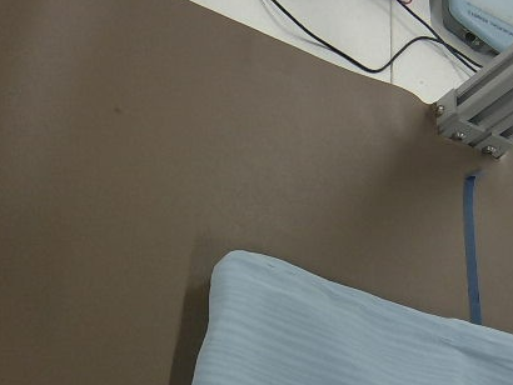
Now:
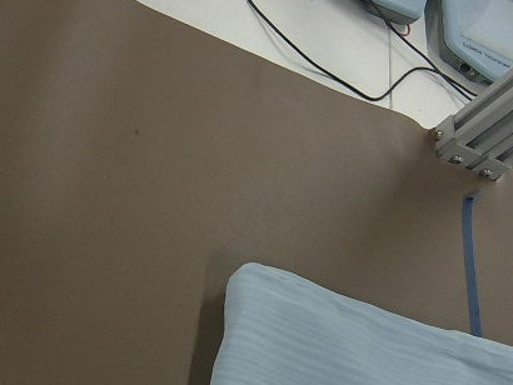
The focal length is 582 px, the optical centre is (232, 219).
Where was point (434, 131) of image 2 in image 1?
[436, 106]
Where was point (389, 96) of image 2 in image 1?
[390, 68]
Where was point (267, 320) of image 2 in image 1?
[254, 311]
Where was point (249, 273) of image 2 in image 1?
[235, 261]
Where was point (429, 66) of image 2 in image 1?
[432, 36]
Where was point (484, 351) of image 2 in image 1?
[484, 340]
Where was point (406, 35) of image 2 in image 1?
[408, 3]
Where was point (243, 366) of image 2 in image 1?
[228, 360]
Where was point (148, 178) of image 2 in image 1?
[128, 160]
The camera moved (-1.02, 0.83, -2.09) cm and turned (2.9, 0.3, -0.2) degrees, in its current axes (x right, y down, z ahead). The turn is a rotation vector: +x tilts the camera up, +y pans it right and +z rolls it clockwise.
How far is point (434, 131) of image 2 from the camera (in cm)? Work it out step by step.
In image 1: (436, 106)
Lens distortion: small
Corrected for the turn = (436, 106) rotated by (-2.9, -0.3, 0.2) degrees = (431, 137)
Parallax in y = 137 − 131 = 6 px, too small to triangulate
Depth ≈ 50.1 cm
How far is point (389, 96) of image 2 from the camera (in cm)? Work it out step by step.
In image 1: (390, 68)
Lens distortion: small
Corrected for the turn = (390, 68) rotated by (-2.9, -0.3, 0.2) degrees = (385, 100)
Parallax in x = 385 − 389 = -4 px, too small to triangulate
Depth ≈ 68.7 cm
